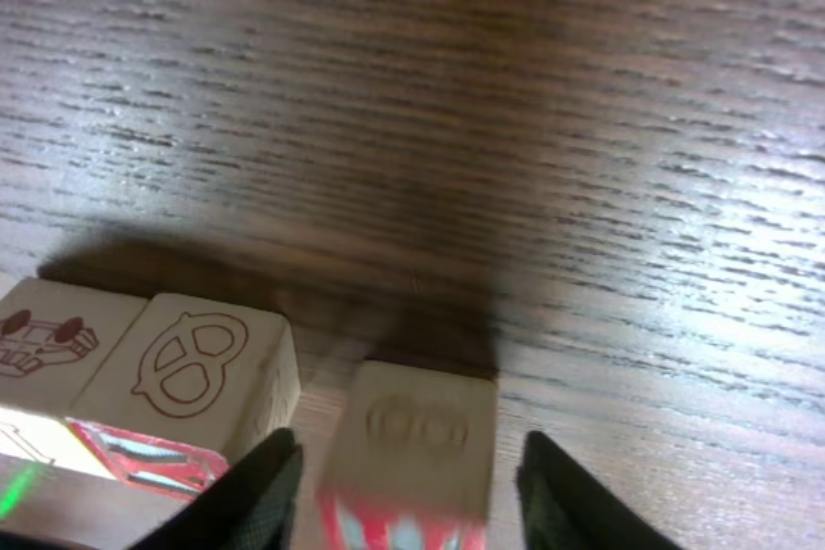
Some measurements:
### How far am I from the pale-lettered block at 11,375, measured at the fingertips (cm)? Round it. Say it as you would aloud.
Seven centimetres

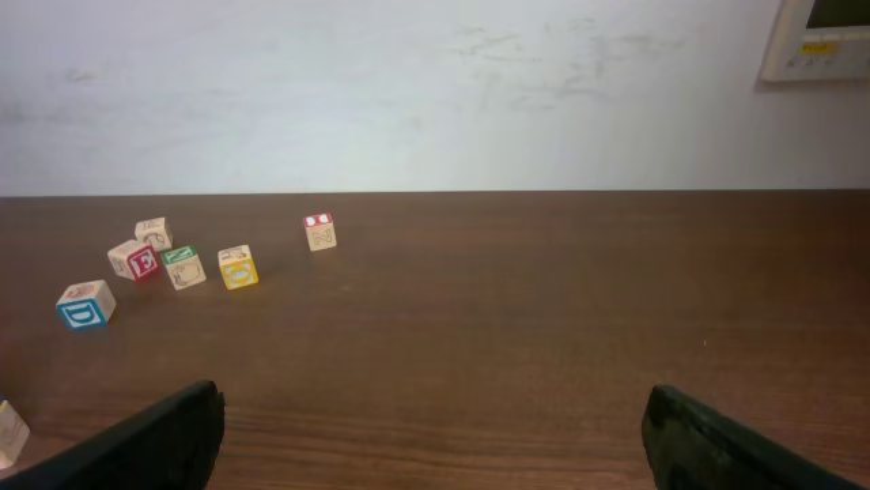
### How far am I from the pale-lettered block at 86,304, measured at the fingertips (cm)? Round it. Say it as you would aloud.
Forty-two centimetres

